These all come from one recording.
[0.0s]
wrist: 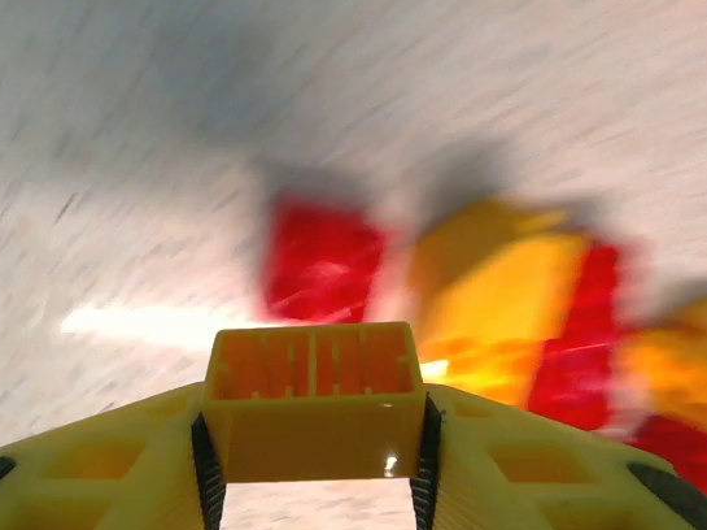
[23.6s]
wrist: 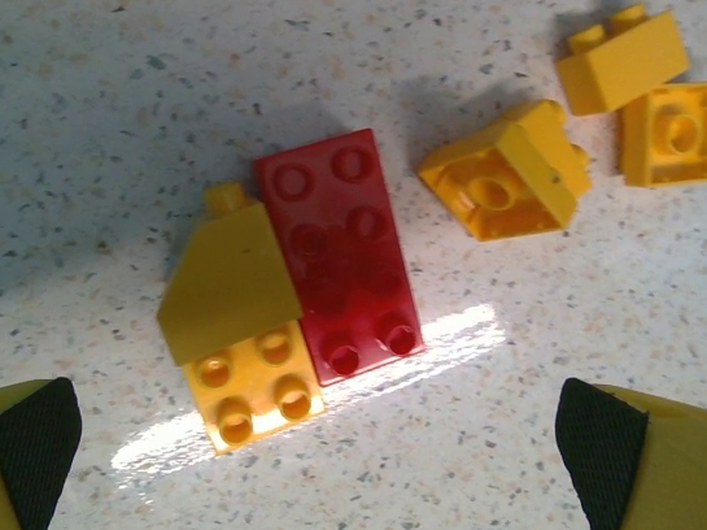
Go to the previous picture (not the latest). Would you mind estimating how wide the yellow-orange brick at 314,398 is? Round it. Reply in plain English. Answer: Around 1 in across.
